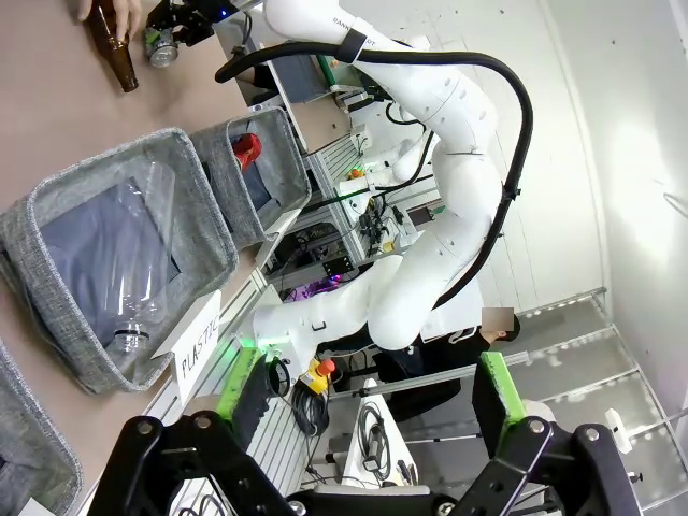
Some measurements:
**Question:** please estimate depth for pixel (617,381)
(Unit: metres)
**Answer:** It's about 2.531 metres away.

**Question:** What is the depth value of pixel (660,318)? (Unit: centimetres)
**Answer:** Roughly 218.7 centimetres from the viewpoint.

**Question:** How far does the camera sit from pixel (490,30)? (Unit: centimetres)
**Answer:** The depth is 271.9 centimetres.

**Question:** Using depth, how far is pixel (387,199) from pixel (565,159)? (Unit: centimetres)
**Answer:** That's roughly 169.9 centimetres.

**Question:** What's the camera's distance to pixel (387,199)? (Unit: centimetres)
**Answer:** I'd say 272.0 centimetres.

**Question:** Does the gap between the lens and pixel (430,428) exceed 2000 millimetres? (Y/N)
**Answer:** Y

